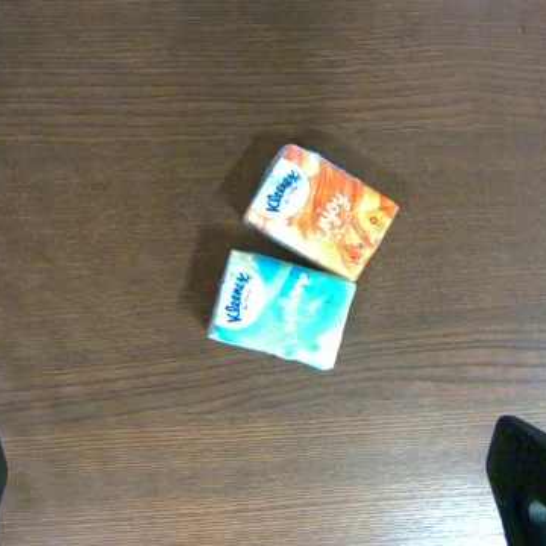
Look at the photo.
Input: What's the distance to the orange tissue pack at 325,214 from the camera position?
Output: Roughly 28.2cm from the viewpoint.
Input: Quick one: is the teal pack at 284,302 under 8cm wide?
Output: Yes.
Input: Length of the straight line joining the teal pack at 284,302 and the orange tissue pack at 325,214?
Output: The distance is about 5.6cm.
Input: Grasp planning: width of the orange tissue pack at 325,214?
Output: 7.6cm, roughly.
